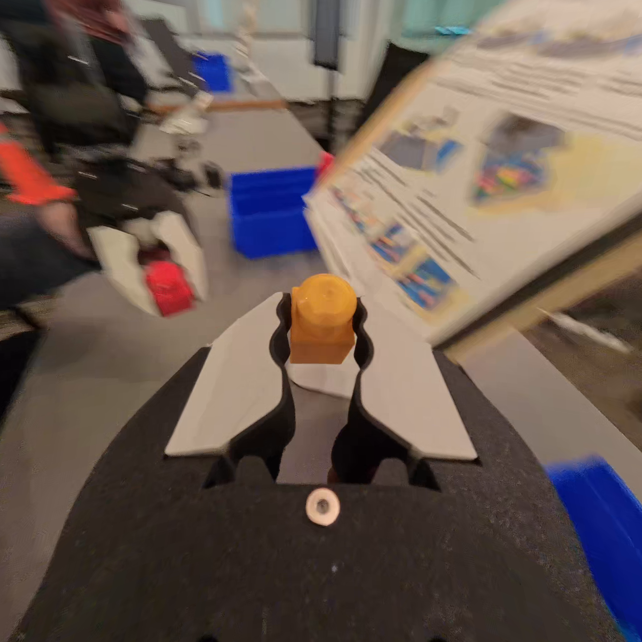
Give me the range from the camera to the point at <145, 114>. The depth is 149.3 cm.
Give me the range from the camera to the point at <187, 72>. The depth is 122.3 cm.
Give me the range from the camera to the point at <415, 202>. The depth is 26.5 cm.
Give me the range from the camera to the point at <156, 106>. The depth is 146.8 cm.
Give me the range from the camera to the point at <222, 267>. The depth is 56.1 cm.
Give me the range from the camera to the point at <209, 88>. The depth is 163.8 cm.
